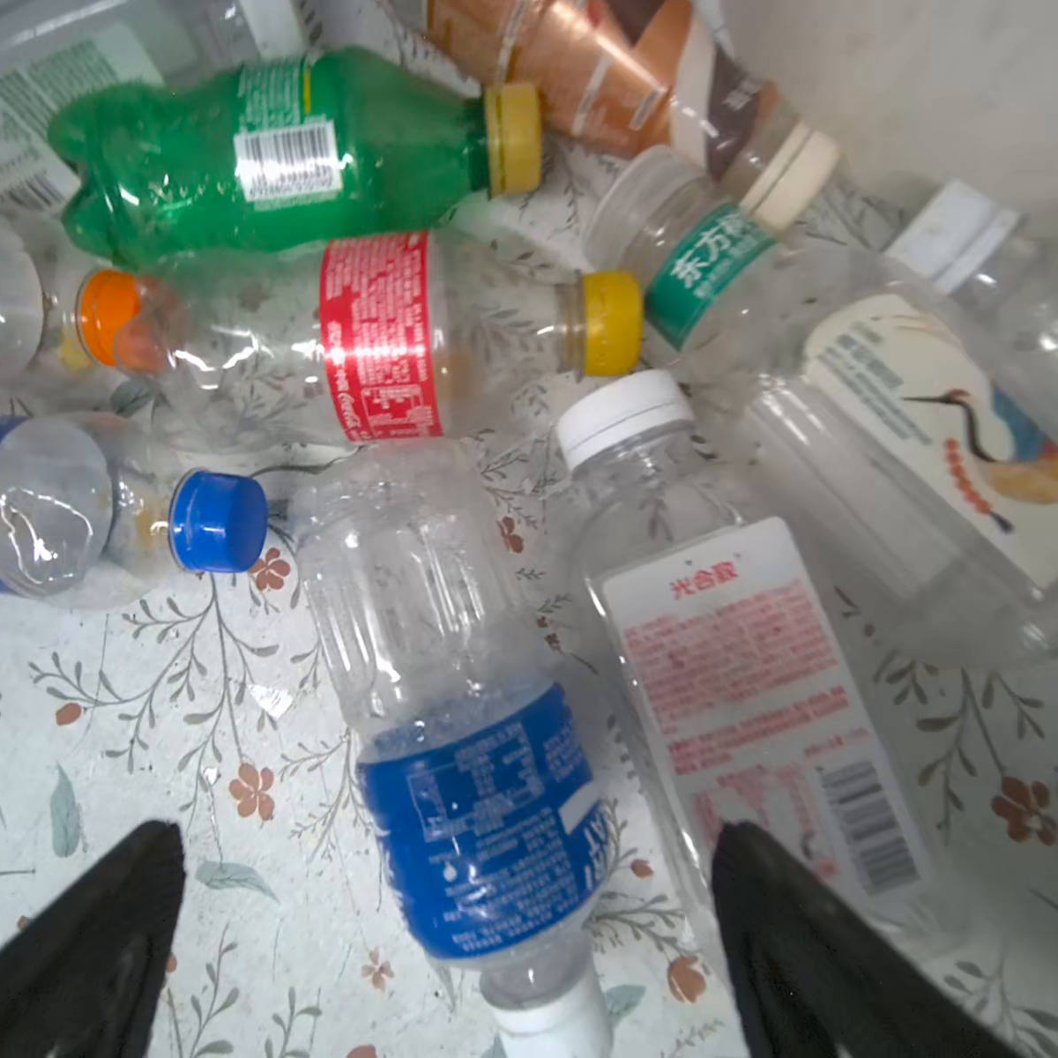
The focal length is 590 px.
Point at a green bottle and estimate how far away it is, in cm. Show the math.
Location: (295, 152)
Endpoints: (83, 183), (538, 115)
Apparent size = sqrt((538 - 83)**2 + (183 - 115)**2) = 460 px
True size ~ 14.7 cm
Distance from the camera = focal length * true size / apparent size = 590 * 14.7 / 460 = 18.9 cm
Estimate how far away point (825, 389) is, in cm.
14.9
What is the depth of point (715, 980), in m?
0.187
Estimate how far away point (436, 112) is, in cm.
18.9
